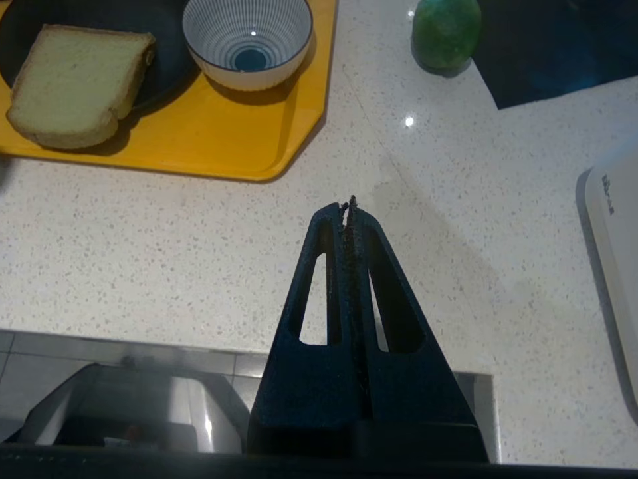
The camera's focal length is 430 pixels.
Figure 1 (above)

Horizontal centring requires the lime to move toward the left.
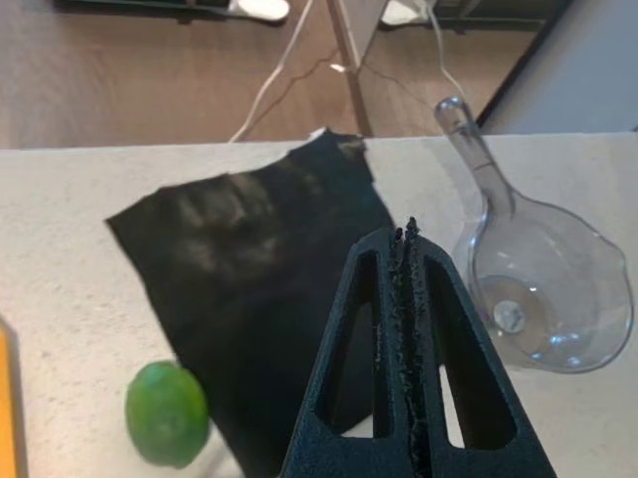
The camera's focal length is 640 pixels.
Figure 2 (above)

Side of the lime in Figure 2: left.
